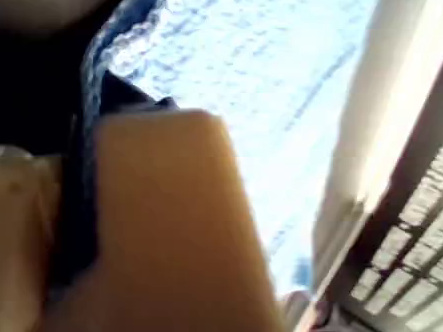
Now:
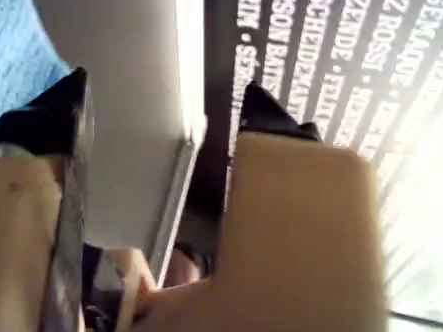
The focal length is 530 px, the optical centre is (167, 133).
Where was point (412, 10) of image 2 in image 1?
out of view
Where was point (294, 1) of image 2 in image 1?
out of view
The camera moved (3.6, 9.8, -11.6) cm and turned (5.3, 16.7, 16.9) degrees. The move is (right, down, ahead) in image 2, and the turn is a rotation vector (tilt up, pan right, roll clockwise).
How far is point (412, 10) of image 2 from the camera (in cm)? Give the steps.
Match in image 1: out of view, so can't triangulate
Depth ≈ 64.0 cm
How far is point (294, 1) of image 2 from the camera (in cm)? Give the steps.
Match in image 1: out of view, so can't triangulate
Depth ≈ 67.5 cm
